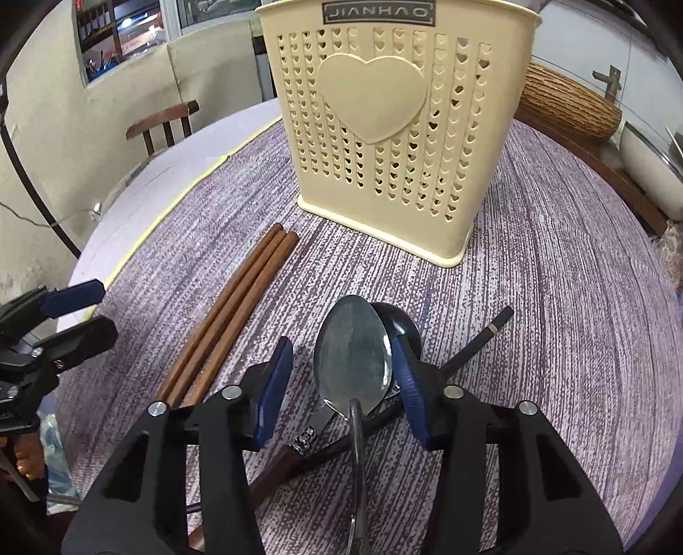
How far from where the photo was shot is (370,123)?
11.5cm

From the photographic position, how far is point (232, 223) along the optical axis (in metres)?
0.20

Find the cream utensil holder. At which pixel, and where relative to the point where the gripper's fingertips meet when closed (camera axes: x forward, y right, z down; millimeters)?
[397,141], offset (-10, 27, -104)

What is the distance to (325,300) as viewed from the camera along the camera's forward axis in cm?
15.2

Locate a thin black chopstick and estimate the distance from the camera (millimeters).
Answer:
(474,344), 126 millimeters

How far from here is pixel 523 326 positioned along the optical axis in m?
0.13

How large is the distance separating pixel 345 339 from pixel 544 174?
1.078 feet

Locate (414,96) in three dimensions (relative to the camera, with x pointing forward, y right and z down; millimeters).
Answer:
(93, 31, -78)

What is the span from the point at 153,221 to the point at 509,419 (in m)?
0.30

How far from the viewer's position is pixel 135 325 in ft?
0.47

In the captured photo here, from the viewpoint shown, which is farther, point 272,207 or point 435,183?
point 272,207

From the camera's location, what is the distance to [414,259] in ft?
0.55

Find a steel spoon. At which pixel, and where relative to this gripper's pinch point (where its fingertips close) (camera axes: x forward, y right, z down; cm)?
(352,357), offset (-1.7, 0.4, 0.0)

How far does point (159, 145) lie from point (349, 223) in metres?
0.84

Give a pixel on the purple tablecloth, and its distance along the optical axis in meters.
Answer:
(555, 299), 0.142 meters

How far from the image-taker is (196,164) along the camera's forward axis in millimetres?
274

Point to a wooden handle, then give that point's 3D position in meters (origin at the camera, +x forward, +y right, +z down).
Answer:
[278, 469], at (0.093, -0.029, 0.088)

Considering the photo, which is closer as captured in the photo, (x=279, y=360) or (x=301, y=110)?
(x=279, y=360)

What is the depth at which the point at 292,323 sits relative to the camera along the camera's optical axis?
0.472 ft

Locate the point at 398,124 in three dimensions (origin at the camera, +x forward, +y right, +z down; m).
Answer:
(0.108, 0.026, -0.072)

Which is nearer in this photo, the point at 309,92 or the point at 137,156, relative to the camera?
the point at 309,92

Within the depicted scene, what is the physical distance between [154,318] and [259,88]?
985mm
